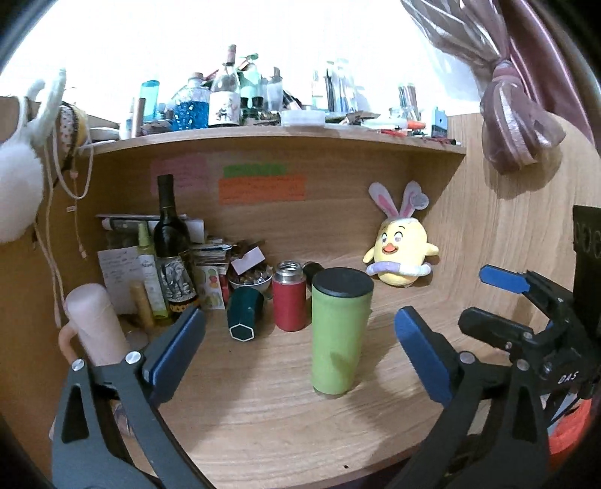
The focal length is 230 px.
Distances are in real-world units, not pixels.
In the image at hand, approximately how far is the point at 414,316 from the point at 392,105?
68.5 cm

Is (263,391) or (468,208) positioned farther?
(468,208)

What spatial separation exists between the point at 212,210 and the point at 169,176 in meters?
0.202

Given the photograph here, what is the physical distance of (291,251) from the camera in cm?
61.1

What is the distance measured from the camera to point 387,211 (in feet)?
1.983

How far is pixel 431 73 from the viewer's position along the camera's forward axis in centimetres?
45.5

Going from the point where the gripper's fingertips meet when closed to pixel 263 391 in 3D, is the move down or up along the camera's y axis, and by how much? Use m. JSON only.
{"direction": "down", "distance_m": 0.180}

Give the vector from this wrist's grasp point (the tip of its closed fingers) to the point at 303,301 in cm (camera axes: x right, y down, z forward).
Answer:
(0.5, 7.0, 27.7)

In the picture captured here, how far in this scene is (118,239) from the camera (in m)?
0.372

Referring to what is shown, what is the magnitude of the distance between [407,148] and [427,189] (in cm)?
17.1

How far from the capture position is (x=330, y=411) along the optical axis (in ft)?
0.812

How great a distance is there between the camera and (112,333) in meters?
0.234

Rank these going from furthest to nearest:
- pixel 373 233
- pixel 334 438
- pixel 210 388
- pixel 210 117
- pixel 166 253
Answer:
pixel 373 233 > pixel 166 253 > pixel 210 117 > pixel 210 388 > pixel 334 438

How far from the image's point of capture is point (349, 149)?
553 millimetres

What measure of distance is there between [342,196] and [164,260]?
454mm

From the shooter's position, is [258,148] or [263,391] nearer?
[263,391]

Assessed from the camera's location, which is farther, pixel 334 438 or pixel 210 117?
pixel 210 117

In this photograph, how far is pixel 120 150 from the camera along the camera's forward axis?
0.834ft

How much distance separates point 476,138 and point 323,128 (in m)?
0.353

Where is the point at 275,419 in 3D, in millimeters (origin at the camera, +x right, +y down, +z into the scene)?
(-33, 230, 236)

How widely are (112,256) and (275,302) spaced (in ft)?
1.113

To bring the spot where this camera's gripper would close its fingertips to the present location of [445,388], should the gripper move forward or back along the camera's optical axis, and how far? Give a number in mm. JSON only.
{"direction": "back", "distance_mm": 75}

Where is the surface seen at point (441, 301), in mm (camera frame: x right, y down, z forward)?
(353, 144, 484)

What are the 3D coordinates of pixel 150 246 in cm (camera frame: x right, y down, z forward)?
(-27.7, 0.5, 36.0)

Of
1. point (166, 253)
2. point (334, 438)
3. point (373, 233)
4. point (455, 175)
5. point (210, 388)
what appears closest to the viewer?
point (334, 438)

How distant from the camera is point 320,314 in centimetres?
22.8

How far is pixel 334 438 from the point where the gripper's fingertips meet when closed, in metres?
0.222
